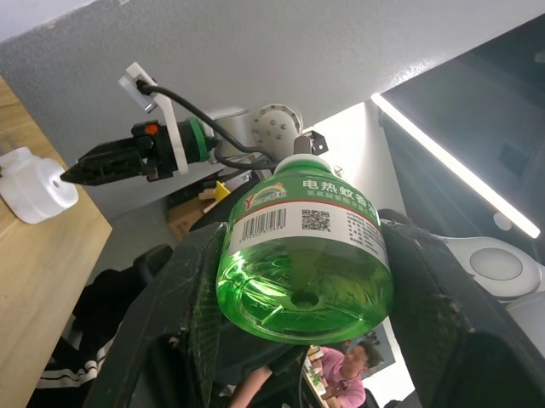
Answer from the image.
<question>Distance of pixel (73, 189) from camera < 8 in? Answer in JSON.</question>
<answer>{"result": false}</answer>
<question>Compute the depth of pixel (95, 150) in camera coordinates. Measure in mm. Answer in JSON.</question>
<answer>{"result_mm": 339}</answer>
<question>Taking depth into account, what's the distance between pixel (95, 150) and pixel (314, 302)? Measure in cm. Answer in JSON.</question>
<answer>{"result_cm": 33.0}</answer>
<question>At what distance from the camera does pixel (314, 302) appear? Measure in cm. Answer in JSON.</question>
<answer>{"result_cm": 8.1}</answer>
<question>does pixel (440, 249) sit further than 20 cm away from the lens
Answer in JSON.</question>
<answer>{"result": false}</answer>
